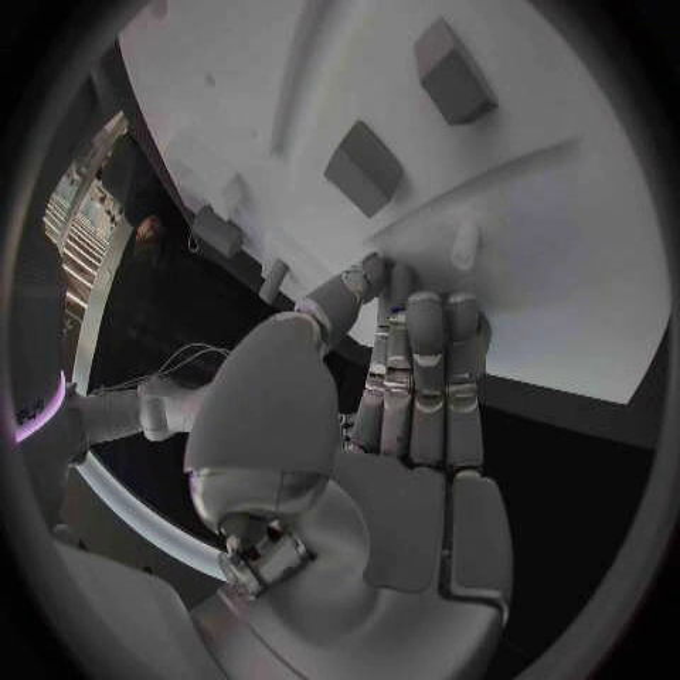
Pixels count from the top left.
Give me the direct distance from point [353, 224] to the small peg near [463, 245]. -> Around 6.1 cm.
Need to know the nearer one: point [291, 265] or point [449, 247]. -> Point [449, 247].
